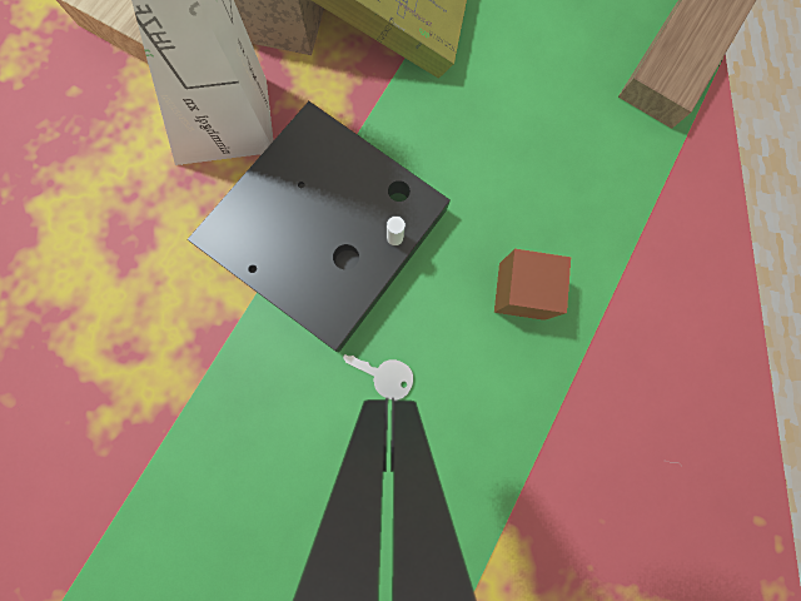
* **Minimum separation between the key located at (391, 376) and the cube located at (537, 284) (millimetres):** 65
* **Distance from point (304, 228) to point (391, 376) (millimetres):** 104
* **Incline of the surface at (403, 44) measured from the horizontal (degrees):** 90
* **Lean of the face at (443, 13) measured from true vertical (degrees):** 63
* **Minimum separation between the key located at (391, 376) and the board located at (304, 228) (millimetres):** 4
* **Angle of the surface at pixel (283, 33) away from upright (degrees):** 0
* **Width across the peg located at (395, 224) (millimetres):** 10
